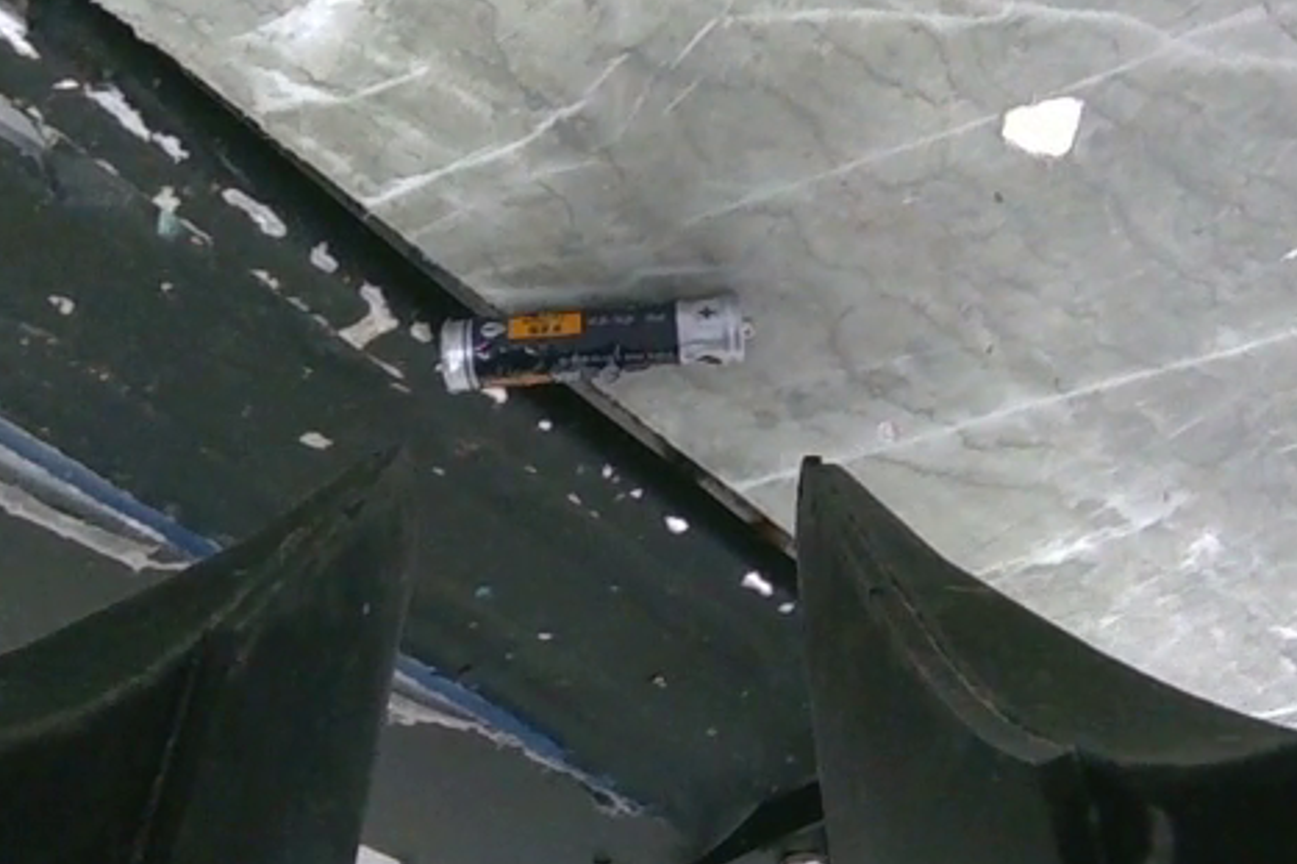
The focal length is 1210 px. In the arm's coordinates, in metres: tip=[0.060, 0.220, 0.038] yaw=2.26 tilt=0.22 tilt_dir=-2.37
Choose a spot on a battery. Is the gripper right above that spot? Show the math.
Battery: at (562, 345)
Where the gripper would land: (608, 363)
Error right in the image ≈ -0.006 m
Error up in the image ≈ 0.002 m
Image right, in the arm's axes = (cos(yaw), sin(yaw)) = (cos(2.26), sin(2.26)) = (-0.636, 0.772)
Image up, in the arm's axes = (-sin(yaw), cos(yaw)) = (-0.772, -0.636)
Move = error right × image right + error up × image up = -0.006 × (-0.636, 0.772) + 0.002 × (-0.772, -0.636) = (0.002, -0.006) m
Goal = tip + move = (0.060, 0.220) + (0.002, -0.006) = (0.062, 0.214) m
Length of the move = √(0.002² + (-0.006)²) = 0.006 m
Lined up (within 0.02 m)? 0.006 < 0.02, so yes
